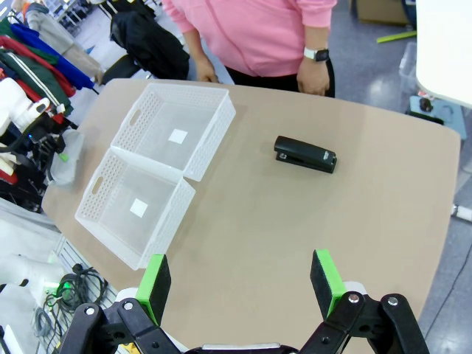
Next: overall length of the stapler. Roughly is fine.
118 mm

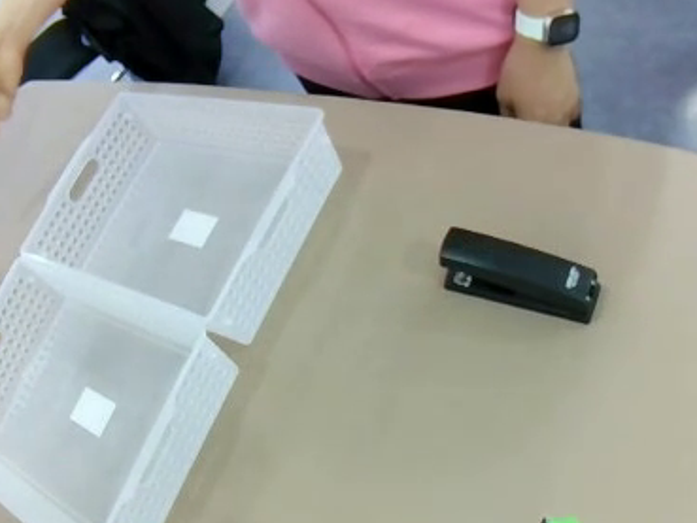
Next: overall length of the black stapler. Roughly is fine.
118 mm

